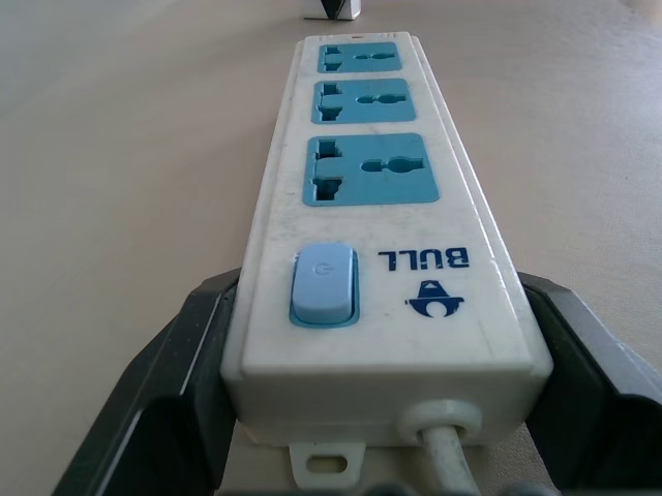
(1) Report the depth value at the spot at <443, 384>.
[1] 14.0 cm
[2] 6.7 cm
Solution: [2]
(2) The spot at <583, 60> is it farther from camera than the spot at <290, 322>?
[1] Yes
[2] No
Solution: [1]
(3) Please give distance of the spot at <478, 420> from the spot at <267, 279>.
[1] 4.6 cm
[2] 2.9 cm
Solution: [1]
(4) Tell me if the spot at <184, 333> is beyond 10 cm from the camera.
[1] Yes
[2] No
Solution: [2]
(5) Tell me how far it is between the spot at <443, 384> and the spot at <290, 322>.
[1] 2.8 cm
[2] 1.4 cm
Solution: [1]
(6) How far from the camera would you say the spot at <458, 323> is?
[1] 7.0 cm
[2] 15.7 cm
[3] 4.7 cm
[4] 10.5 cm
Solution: [1]
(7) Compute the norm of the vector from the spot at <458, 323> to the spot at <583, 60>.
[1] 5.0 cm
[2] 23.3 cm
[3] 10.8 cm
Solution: [2]
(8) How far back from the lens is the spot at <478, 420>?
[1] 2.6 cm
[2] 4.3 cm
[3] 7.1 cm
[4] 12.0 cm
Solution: [3]
